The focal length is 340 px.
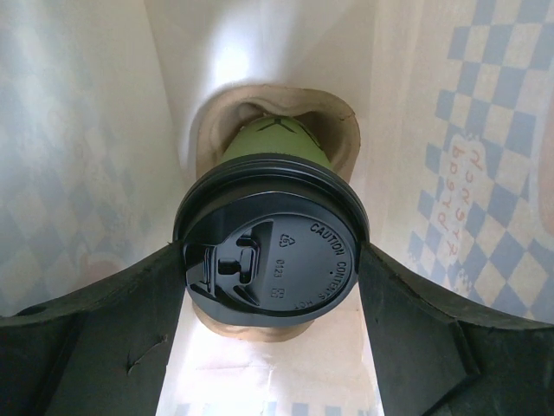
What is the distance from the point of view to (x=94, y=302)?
81 millimetres

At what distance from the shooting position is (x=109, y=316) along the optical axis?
0.269 feet

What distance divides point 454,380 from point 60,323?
76mm

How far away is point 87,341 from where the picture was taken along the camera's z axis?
0.241ft

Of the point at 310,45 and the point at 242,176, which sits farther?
the point at 310,45

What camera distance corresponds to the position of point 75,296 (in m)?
0.086

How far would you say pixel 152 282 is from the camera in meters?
0.109

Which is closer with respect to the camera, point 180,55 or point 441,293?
point 441,293

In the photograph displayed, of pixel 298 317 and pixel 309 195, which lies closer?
pixel 309 195

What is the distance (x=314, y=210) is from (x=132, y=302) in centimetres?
6.7

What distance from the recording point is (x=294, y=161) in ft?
0.438

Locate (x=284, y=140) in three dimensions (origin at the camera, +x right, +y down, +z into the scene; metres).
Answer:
(0.001, -0.036, 0.188)

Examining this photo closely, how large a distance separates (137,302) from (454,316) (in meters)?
0.082

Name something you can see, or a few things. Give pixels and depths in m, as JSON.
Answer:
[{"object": "brown cardboard holder", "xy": [339, 121], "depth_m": 0.227}, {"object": "takeout coffee", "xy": [277, 259], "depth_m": 0.135}]

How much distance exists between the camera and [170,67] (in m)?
0.218

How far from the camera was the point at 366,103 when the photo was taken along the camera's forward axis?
23.5 centimetres

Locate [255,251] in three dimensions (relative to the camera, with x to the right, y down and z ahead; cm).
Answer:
(-1.1, 1.8, 13.2)

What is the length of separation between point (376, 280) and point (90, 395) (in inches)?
3.42
